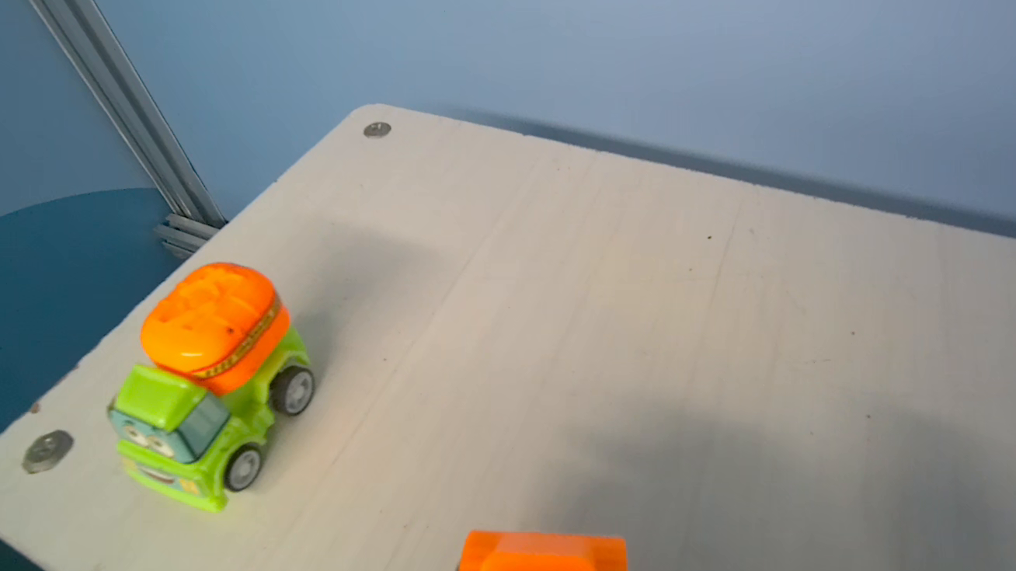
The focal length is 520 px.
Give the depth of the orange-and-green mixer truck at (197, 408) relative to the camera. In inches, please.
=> 5
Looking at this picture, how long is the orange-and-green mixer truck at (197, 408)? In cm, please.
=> 5
